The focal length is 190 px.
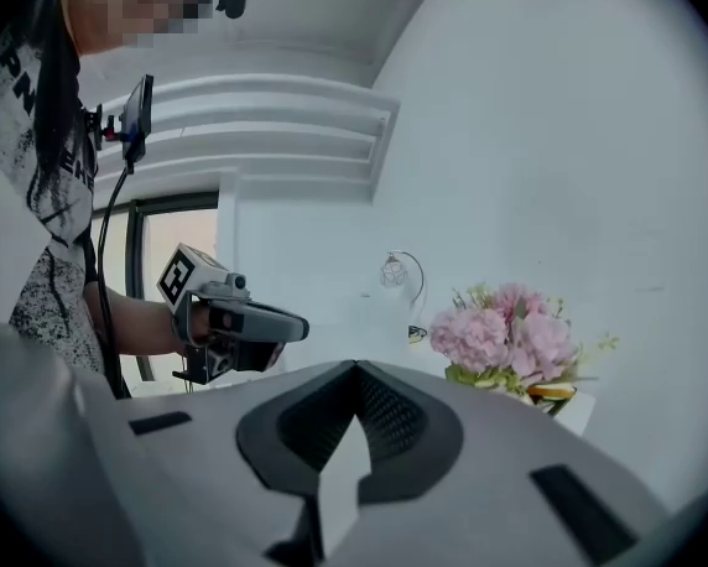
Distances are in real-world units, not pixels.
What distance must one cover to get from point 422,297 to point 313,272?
695mm

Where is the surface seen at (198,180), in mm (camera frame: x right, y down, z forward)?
(-1091, -706, 964)

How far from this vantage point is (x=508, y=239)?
0.440m

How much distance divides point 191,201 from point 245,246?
2.368 ft

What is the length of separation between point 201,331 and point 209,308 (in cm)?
2.6

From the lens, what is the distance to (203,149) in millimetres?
902

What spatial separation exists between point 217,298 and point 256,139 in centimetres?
138.3

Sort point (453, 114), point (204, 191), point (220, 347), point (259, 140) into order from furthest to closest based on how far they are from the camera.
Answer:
point (204, 191) > point (259, 140) > point (453, 114) > point (220, 347)

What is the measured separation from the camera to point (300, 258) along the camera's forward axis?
3.839 ft

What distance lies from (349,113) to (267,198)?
757 millimetres

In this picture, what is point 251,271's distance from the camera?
108.0 cm

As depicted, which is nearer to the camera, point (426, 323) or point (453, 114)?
point (453, 114)

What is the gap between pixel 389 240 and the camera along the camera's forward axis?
111.6cm

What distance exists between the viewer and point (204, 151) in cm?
91.5

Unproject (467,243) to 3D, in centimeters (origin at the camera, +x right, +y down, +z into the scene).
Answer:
(39.7, -13.7, 58.5)

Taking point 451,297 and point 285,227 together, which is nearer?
point 451,297

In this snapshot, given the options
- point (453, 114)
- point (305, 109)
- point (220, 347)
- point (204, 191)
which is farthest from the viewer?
point (204, 191)

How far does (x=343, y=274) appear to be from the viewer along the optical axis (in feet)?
4.112

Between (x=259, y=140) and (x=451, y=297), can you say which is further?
(x=259, y=140)

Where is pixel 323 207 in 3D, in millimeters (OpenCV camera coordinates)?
(-209, -522, 1210)

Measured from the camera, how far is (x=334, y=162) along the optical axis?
1.225 m

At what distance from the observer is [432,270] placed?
2.546 feet

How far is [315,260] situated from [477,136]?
1060 millimetres
